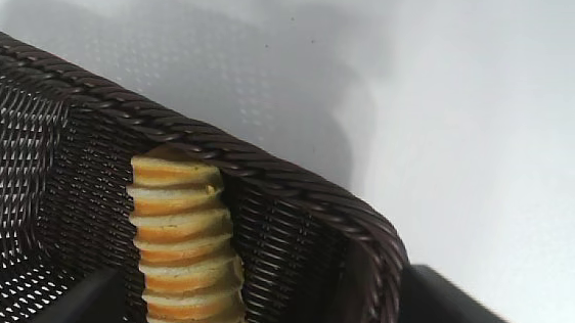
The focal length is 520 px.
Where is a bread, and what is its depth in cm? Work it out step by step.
Location: (191, 267)
Endpoints: (142, 271), (237, 255)
Size in the image = √((237 − 142)² + (271 − 255)²) = 96 px
True size ≈ 5.5 cm
Depth = focal length × true size ÷ size in the image = 520 × 5.5 ÷ 96 = 29.8 cm
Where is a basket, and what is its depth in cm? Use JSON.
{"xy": [30, 139], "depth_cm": 35.7}
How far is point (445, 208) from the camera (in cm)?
30.0
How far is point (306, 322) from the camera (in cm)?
31.9
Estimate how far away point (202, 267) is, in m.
0.290
